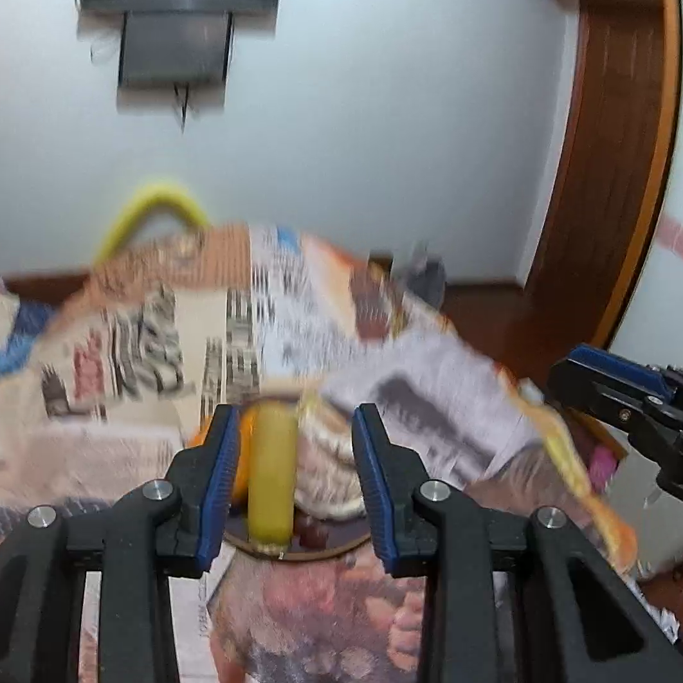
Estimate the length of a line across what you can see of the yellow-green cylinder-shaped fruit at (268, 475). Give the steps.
True size: about 3.4 cm
Endpoints: (249, 475), (295, 477)
Apparent size = sqrt((295 - 249)^2 + (477 - 475)^2) = 46 px
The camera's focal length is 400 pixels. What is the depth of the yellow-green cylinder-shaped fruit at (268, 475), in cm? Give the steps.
Depth = focal length * true size / apparent size = 400 * 3.4 / 46 = 29.6 cm
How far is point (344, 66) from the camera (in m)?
1.371
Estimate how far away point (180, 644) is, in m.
0.188
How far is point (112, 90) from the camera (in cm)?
116.7
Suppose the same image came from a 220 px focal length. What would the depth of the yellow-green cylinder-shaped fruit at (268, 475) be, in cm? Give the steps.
Depth = focal length * true size / apparent size = 220 * 3.4 / 46 = 16.3 cm
